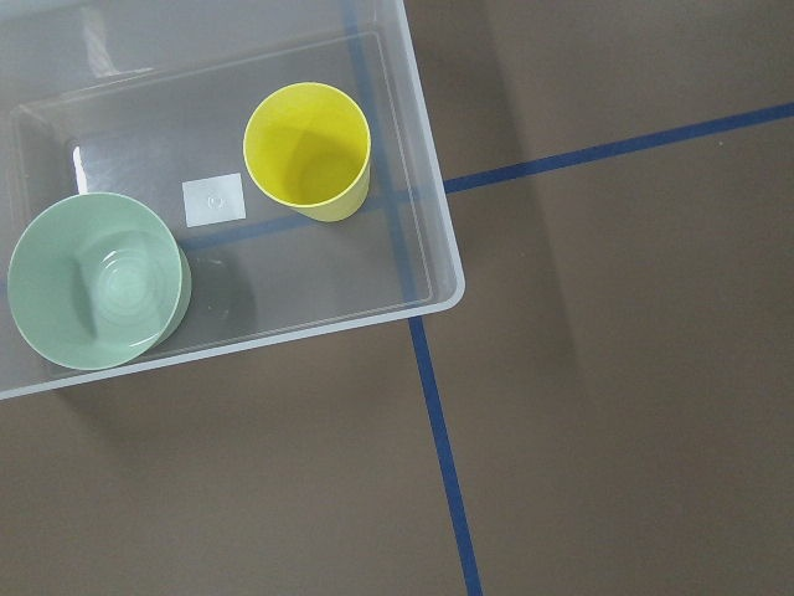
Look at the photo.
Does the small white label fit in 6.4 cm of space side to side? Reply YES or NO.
YES

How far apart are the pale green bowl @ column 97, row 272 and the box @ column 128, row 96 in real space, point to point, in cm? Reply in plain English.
13.7 cm or so.

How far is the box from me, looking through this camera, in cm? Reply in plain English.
43.9 cm, roughly.

